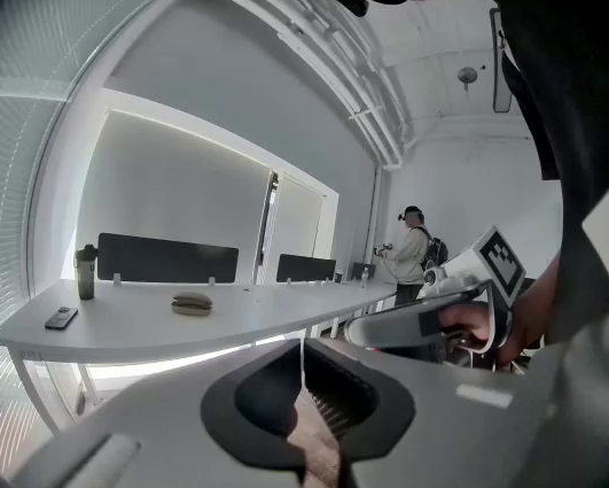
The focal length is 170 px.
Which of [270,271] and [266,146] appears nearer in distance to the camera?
[266,146]

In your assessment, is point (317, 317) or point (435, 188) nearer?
point (317, 317)

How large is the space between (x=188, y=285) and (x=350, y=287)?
1.486 metres

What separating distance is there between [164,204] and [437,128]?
4646 mm

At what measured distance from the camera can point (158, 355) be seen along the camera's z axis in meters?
0.340

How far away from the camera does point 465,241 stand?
2.410 m

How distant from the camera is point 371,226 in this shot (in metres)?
3.058

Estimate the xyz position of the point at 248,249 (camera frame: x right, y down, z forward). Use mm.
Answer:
(-479, 46, 1439)

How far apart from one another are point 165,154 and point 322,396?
136.5 cm

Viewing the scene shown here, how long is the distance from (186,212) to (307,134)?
1429 millimetres

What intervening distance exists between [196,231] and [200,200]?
0.709 ft

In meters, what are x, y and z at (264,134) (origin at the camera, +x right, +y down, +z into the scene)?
(-0.331, -0.907, 1.306)

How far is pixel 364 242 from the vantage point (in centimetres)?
297.5

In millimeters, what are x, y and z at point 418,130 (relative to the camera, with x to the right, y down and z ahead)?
(2457, -2532, 3052)

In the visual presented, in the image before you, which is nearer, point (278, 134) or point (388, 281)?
point (278, 134)

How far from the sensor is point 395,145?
2630mm

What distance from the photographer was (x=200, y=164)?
1063 mm

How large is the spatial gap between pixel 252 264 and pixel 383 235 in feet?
9.031

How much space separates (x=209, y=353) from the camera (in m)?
0.451

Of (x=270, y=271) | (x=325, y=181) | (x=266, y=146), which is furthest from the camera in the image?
(x=325, y=181)

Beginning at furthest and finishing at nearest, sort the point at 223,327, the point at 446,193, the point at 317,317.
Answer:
the point at 446,193 > the point at 317,317 > the point at 223,327

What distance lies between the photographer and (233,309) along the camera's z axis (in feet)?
2.391

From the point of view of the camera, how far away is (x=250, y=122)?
3.930 feet
